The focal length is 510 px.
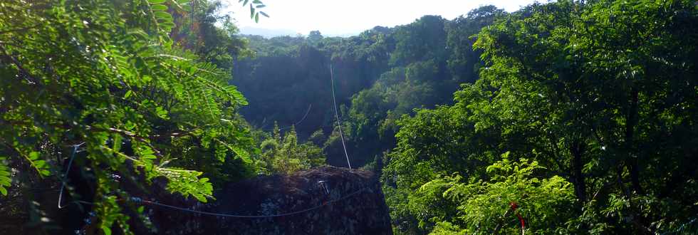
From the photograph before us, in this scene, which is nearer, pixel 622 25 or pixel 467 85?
pixel 622 25

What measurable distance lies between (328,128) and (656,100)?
161 ft

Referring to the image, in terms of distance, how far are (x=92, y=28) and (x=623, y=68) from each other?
5.97 m

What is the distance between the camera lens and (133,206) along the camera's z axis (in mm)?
2035

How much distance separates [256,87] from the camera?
209ft

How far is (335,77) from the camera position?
214 ft

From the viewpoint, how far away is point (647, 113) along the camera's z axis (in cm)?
709

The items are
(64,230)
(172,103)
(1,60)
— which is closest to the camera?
(1,60)

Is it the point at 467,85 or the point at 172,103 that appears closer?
the point at 172,103

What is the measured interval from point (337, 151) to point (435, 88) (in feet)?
34.0

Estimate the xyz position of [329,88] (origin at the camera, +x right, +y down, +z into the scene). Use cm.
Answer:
(-246, -363, 6431)

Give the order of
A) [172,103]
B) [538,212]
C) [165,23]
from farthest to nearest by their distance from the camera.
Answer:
1. [538,212]
2. [172,103]
3. [165,23]

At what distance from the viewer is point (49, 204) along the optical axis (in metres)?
3.57

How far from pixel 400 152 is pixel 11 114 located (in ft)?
37.7

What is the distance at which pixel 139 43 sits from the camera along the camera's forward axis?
2143 millimetres

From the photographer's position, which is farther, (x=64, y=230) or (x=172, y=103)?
(x=172, y=103)

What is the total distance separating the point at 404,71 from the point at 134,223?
52.1 meters

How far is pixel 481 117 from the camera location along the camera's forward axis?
387 inches

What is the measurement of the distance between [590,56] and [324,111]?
5334 cm

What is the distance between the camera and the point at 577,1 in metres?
11.5

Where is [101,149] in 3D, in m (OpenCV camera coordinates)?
(-0.90, 0.12, 1.85)

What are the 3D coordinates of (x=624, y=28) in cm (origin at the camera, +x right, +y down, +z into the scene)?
(374, -121, 695)

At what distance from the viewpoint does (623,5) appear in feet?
22.6
